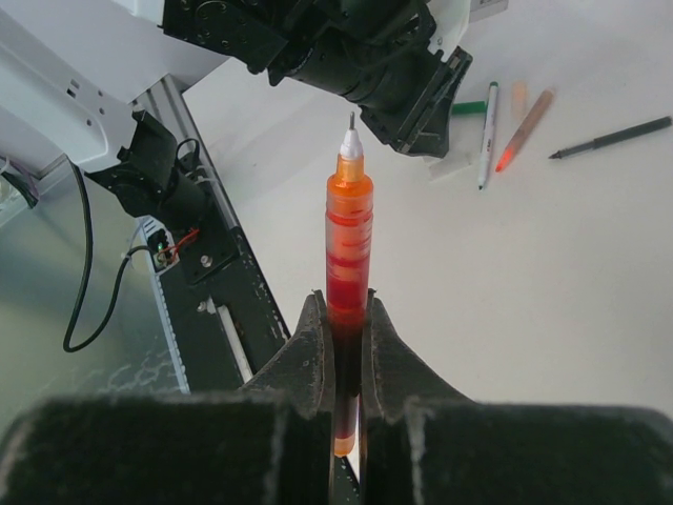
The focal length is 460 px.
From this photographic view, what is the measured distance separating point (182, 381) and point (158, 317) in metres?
0.09

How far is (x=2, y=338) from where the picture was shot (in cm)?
63.5

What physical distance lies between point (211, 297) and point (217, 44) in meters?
0.29

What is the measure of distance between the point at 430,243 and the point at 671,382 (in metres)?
0.22

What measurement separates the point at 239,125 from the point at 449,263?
1.210ft

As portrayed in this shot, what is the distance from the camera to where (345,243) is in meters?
0.10

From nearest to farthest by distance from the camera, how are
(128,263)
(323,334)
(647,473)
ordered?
1. (647,473)
2. (323,334)
3. (128,263)

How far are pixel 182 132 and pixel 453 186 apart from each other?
16.56 inches

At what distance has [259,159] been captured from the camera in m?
0.59

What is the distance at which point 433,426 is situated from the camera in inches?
1.28

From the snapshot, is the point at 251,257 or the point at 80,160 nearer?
the point at 80,160

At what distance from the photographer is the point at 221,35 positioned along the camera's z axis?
0.29m

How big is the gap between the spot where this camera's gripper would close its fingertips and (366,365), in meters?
0.06

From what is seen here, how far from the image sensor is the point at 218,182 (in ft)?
1.95

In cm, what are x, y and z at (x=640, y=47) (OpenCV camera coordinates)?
(30.2, -20.3, 43.4)

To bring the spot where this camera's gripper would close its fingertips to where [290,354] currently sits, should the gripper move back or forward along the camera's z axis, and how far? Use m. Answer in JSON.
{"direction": "back", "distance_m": 0.055}

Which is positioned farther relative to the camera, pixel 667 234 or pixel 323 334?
pixel 667 234

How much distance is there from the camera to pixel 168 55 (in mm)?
737

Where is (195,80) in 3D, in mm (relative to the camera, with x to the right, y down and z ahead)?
(-242, -294, 783)

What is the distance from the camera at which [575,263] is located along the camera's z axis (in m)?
0.37

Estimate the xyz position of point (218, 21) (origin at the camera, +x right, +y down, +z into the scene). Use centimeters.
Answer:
(-7.4, -14.5, 28.5)

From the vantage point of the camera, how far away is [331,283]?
10.6 cm

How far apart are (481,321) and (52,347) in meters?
0.53

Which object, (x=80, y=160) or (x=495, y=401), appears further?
(x=80, y=160)

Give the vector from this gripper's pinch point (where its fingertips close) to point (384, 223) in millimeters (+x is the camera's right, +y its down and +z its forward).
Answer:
(45, -47, 318)

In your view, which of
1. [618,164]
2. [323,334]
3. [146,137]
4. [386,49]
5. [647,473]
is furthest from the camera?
[146,137]

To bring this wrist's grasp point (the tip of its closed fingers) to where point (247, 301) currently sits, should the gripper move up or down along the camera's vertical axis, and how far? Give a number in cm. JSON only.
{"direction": "down", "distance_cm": 3.6}
